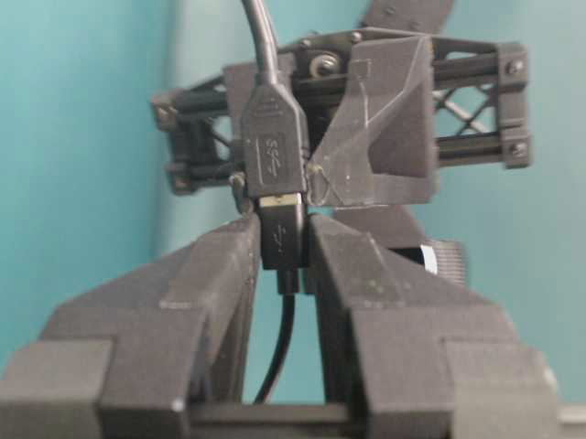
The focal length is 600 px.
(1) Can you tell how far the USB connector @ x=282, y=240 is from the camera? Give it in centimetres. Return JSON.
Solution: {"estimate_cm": 16.0}
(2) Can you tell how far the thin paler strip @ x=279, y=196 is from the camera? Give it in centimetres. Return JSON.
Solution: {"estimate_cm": 15.9}
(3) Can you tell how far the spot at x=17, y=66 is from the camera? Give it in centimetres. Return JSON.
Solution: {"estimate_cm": 37.8}
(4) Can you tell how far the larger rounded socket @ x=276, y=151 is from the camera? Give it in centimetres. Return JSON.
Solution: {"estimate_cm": 15.8}
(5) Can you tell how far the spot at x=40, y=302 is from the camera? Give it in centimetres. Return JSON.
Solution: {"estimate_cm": 41.5}
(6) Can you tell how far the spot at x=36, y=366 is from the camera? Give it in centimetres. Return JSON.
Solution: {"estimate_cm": 7.0}
